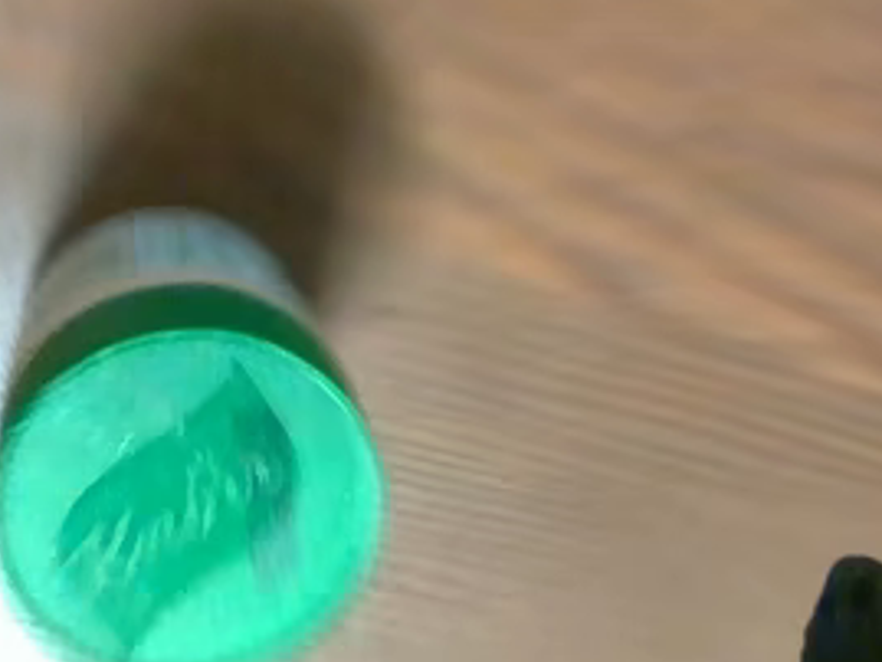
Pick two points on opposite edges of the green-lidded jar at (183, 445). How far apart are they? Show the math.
Physical span ≈ 5.7 cm
Edge pixels: (1, 445), (372, 445)
Span in pixels = 372 - 1 = 371 px
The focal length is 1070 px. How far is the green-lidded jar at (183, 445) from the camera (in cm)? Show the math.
Depth = focal length · physical span / span in pixels = 1070 · 5.7 / 371 = 16.4 cm
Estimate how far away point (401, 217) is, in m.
0.246
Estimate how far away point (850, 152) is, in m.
0.261
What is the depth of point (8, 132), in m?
0.226
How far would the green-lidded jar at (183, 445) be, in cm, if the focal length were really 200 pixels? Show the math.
Depth = focal length · physical span / span in pixels = 200 · 5.7 / 371 = 3.1 cm
